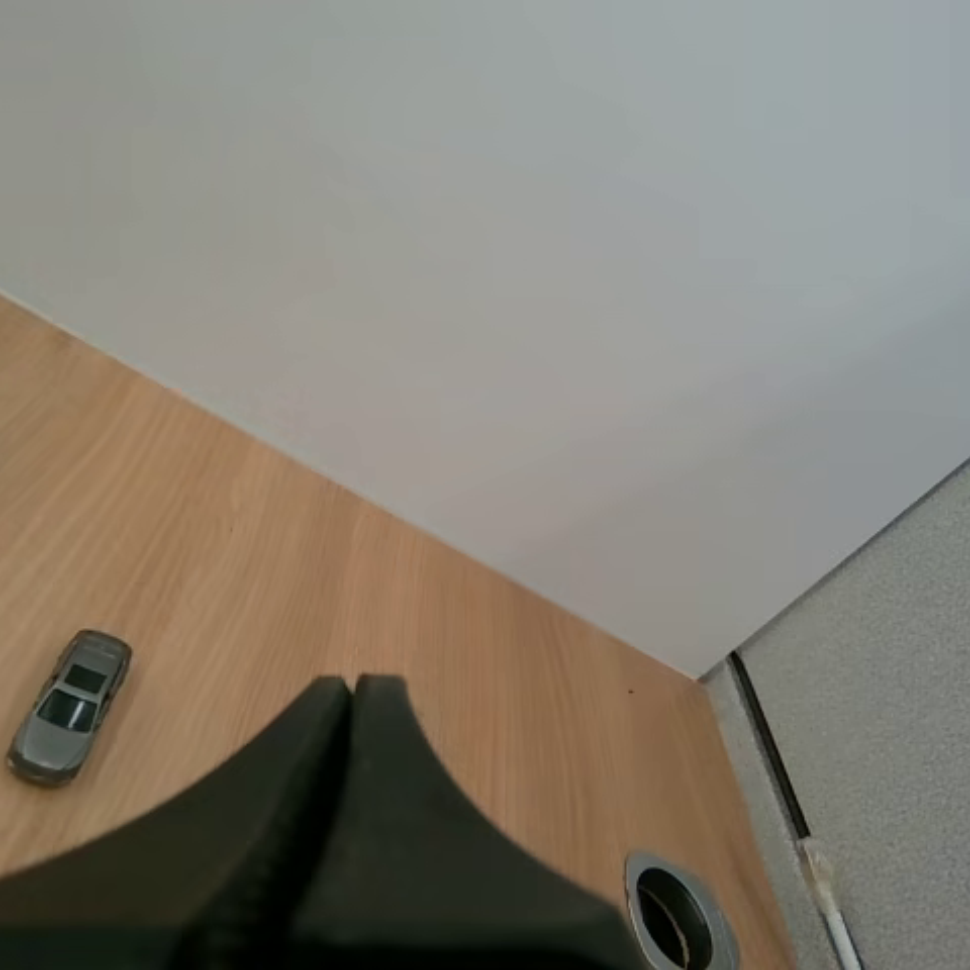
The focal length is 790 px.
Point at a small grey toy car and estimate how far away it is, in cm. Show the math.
Pixel: (61, 726)
Endpoints: (33, 781), (107, 634)
Apparent span = √((107 - 33)² + (781 - 634)²) = 165 px
Real span ≈ 6.3 cm
Distance = focal length · real span / apparent span = 790 · 6.3 / 165 = 30.2 cm
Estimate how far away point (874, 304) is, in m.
0.460
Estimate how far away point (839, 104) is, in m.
0.397
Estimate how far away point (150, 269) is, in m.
0.462
